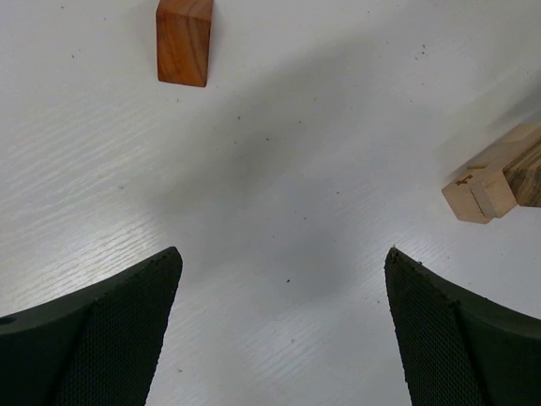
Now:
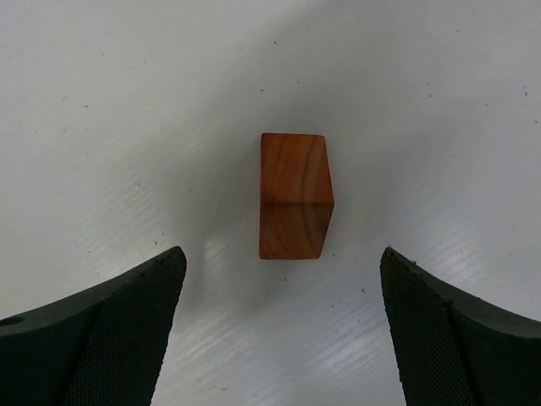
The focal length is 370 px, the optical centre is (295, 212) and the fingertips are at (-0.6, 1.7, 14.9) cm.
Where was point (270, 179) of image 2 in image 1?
[166, 3]
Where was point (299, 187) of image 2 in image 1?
[187, 9]
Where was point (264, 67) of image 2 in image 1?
out of view
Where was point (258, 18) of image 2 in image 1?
out of view
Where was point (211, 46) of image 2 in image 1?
out of view
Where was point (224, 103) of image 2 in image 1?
out of view
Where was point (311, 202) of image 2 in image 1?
[194, 16]
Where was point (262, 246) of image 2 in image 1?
[160, 65]
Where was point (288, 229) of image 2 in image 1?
[178, 44]
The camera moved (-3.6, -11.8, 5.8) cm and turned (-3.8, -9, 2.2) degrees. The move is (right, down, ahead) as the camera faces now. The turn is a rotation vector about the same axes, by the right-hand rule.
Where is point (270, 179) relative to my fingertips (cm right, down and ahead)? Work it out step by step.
Same point in image 1: (166, 3)
Lens distortion: small
Corrected for the turn = (166, 3) rotated by (3.8, 9, -2.2) degrees = (216, -17)
Shift in y = -17 - 179 = -196 px
Pixels from centre = -17 - 212 = -229 px
Depth = (focal length * move down - pixels from centre * move ahead) / shift = (370 * (-11.8) - (-229) * 5.8) / (-196) = (-4366 - (-1328.2)) / (-196) = -3037.8 / (-196) = 15.5 cm
Right of the camera = (x - centre x) * depth / focal length = (270 - 295) * 15.5 / 370 = -1.0 cm
Down from the camera = (y - centre y) * depth / focal length = (179 - 212) * 15.5 / 370 = -1.4 cm
Offset = (right, down, depth) - fingertips = (-1.0, -1.4, 15.5) - (-0.6, 1.7, 14.9) = (-0.4, -3.1, 0.6) cm
Is that point where the fingertips would close? no
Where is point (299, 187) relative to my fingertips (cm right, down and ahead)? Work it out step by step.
Same point in image 1: (187, 9)
Lens distortion: small
Corrected for the turn = (187, 9) rotated by (3.8, 9, -2.2) degrees = (237, -13)
Shift in y = -13 - 187 = -200 px
Pixels from centre = -13 - 212 = -225 px
Depth = (focal length * move down - pixels from centre * move ahead) / shift = (370 * (-11.8) - (-225) * 5.8) / (-200) = (-4366 - (-1305)) / (-200) = -3061 / (-200) = 15.3 cm
Right of the camera = (x - centre x) * depth / focal length = (299 - 295) * 15.3 / 370 = 0.2 cm
Down from the camera = (y - centre y) * depth / focal length = (187 - 212) * 15.3 / 370 = -1.0 cm
Offset = (right, down, depth) - fingertips = (0.2, -1.0, 15.3) - (-0.6, 1.7, 14.9) = (0.8, -2.7, 0.4) cm
Is that point where the fingertips would close? no
